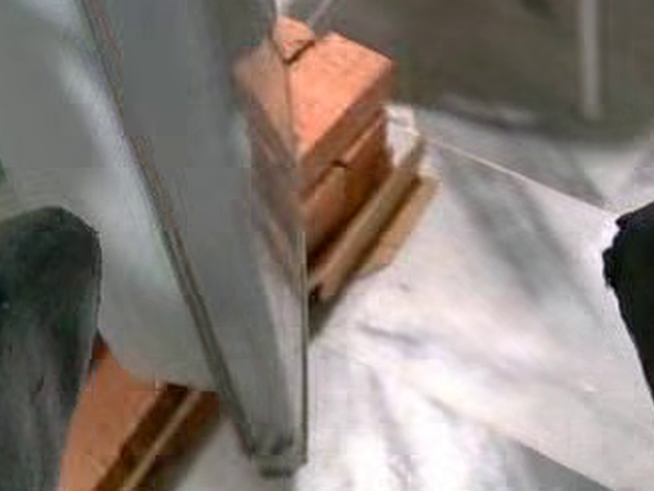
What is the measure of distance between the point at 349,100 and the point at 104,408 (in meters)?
0.376

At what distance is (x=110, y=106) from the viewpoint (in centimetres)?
32.3

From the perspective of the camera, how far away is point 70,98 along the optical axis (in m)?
0.328

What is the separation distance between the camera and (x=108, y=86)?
32.2 cm

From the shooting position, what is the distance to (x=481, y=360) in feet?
2.829

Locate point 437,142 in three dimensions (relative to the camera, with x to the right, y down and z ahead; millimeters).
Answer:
(140, -131, 1020)

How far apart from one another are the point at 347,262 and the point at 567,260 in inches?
9.84

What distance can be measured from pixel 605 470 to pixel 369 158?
15.47 inches

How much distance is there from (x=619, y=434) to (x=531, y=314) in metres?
0.148

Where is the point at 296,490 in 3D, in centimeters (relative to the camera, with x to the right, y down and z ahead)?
(-3.0, 23.4, 79.5)

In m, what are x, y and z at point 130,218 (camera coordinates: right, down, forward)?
(-0.083, -0.012, 0.342)

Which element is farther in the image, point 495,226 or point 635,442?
point 495,226

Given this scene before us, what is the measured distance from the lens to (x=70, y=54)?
1.051 ft

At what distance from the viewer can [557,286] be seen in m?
0.905

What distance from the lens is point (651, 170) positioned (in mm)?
984

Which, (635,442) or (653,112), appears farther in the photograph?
(653,112)

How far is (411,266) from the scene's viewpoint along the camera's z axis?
0.923 m

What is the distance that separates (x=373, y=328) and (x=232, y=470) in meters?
0.209

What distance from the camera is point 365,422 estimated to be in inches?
32.68
